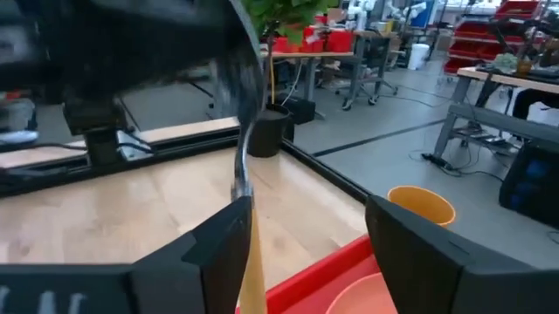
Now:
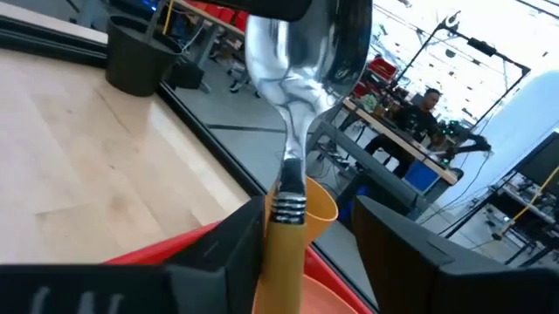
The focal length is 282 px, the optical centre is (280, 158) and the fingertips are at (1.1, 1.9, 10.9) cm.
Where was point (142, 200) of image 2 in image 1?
[293, 236]
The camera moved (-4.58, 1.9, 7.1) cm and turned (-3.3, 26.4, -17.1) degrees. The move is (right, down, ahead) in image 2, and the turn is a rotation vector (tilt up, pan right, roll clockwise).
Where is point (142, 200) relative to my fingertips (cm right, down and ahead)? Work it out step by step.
Same point in image 1: (293, 236)
Lens distortion: small
With the camera's turn undone = (293, 236) rotated by (3.3, -26.4, 17.1) degrees = (134, 206)
Disparity in x = 134 - 142 = -8 px, too small to triangulate
Depth by eye ≈ 30.5 cm
Right of the camera = (x - centre x) × depth / focal length = (142 - 280) × 30.5 / 282 = -14.9 cm
Down from the camera = (y - centre y) × depth / focal length = (200 - 158) × 30.5 / 282 = 4.5 cm
Offset = (right, down, depth) - fingertips = (-14.9, 4.5, 30.5) - (1.1, 1.9, 10.9) = (-16.0, 2.6, 19.6) cm
Between the fingers? no
